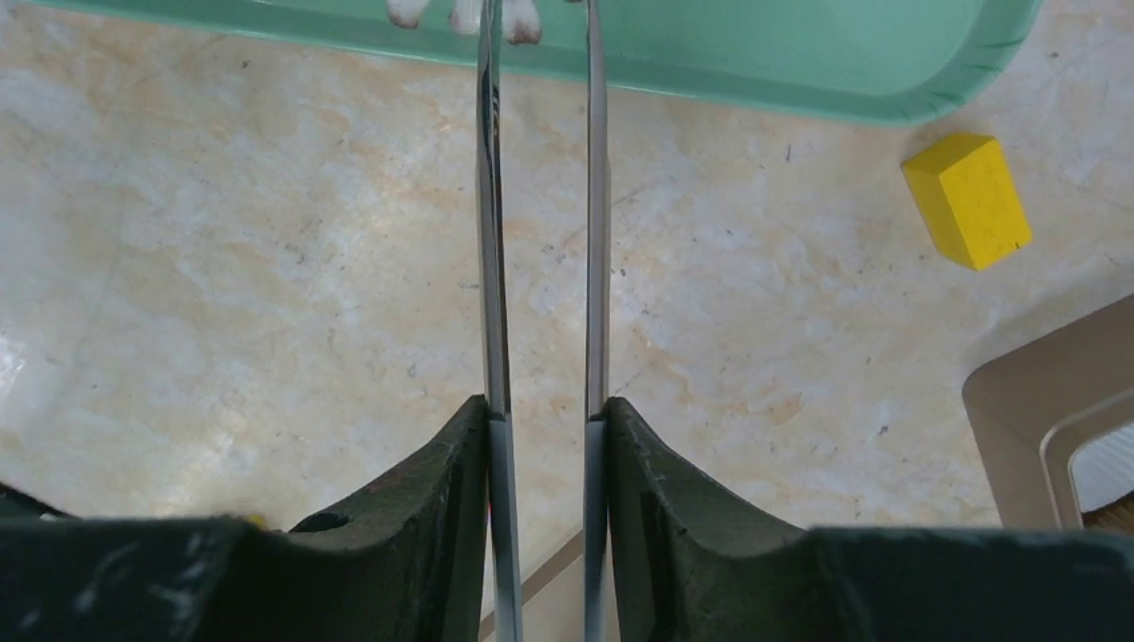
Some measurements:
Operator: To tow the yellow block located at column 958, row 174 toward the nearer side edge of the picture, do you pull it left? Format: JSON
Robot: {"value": "no"}
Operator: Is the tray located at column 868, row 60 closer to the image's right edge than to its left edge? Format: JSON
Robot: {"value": "yes"}
